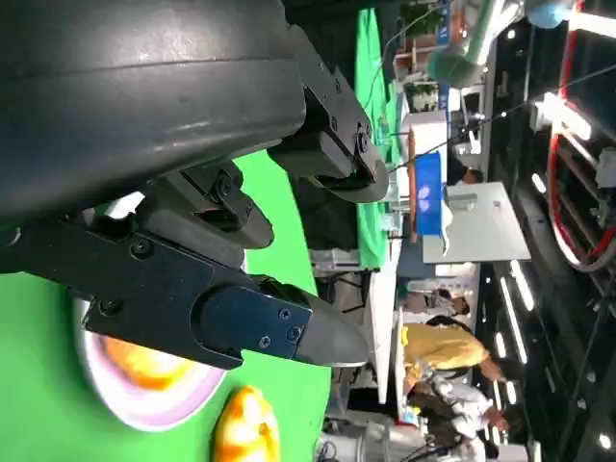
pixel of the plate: <145, 409>
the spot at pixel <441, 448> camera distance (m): 2.4
